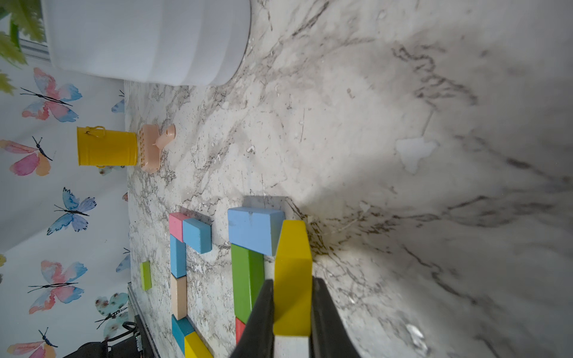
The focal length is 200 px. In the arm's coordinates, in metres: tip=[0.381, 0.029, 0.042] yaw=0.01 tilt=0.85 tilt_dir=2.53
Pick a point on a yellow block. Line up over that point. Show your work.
Yellow block: pixel (292, 272)
Going straight down, the gripper lands at: (331, 266)
Offset right in the picture ≈ 0.009 m (as if seen from straight overhead; perspective puts the point's pixel left of the landing spot)
Offset up in the picture ≈ 0.014 m (as if seen from straight overhead; perspective puts the point's pixel below the landing spot)
Picture right, in the arm's axes = (cos(yaw), sin(yaw)) = (cos(0.01), sin(0.01)) = (1.000, 0.010)
Picture up, in the arm's axes = (-sin(yaw), cos(yaw)) = (-0.010, 1.000)
Move = offset right × picture right + offset up × picture up = 0.009 × (1.000, 0.010) + 0.014 × (-0.010, 1.000) = (0.009, 0.014) m
Goal = tip + move = (0.381, 0.029) + (0.009, 0.014) = (0.390, 0.043) m
Length of the move = √(0.009² + 0.014²) = 0.017 m
Lined up before the move (within 0.02 m)? 0.017 < 0.02, so yes
